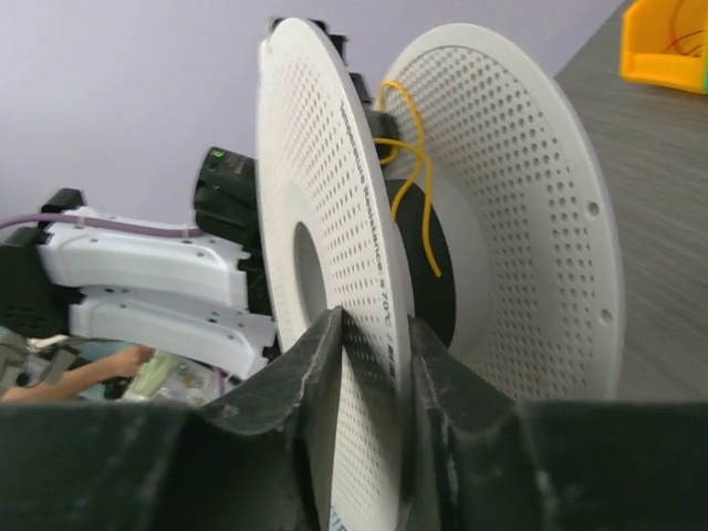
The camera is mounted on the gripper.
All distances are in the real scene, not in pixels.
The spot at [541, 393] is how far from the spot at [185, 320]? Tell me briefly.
Close to 40.7 cm.
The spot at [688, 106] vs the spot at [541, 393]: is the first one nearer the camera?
no
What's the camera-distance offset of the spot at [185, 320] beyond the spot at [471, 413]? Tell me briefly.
Around 42.2 cm deeper.
